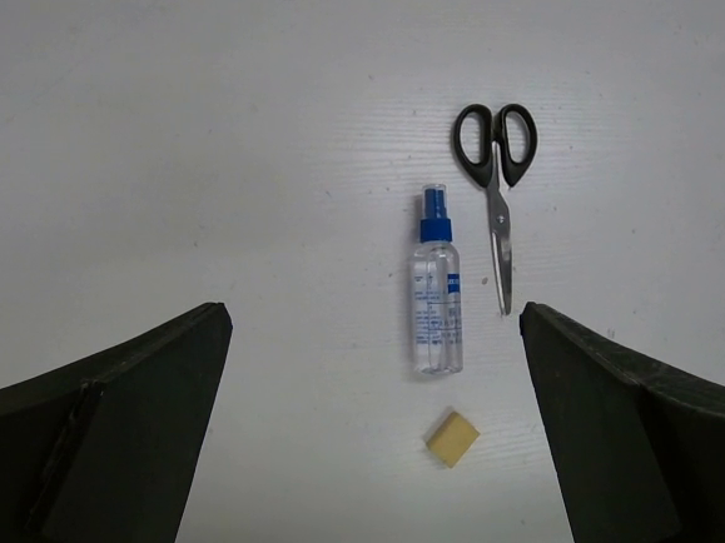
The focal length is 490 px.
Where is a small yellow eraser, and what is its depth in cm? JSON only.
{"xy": [456, 434], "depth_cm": 34.5}
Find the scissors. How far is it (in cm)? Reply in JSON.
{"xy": [483, 172], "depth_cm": 36.3}
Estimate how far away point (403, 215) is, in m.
0.359
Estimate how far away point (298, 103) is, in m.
0.353
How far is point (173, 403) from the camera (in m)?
0.112
